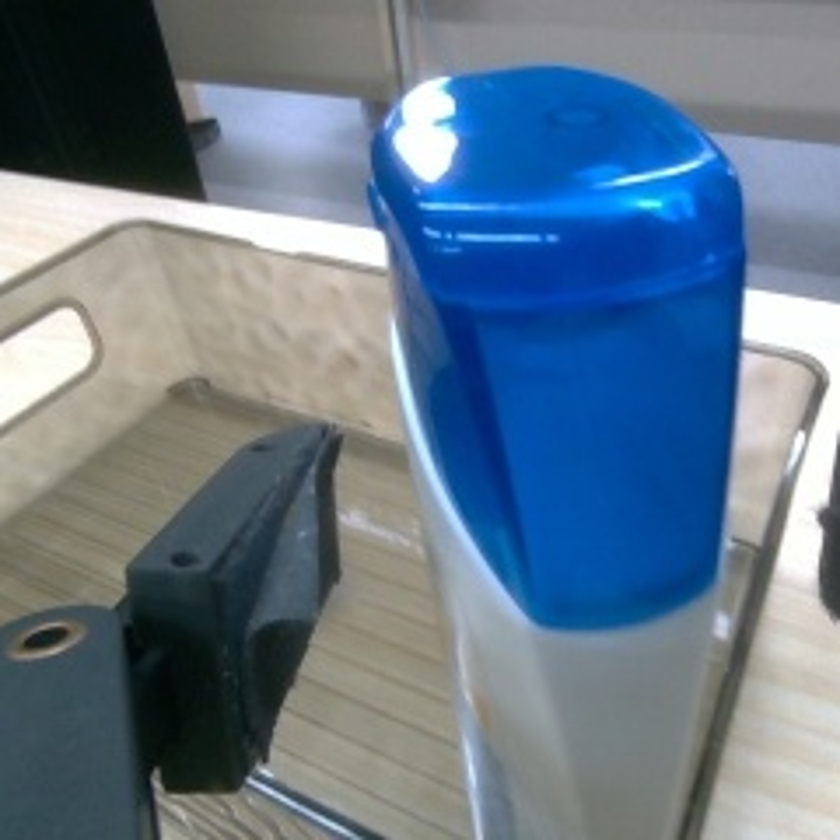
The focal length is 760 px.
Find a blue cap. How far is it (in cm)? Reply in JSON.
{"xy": [558, 201], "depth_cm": 6.1}
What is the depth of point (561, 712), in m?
0.081
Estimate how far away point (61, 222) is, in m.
0.479
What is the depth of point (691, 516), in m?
0.072
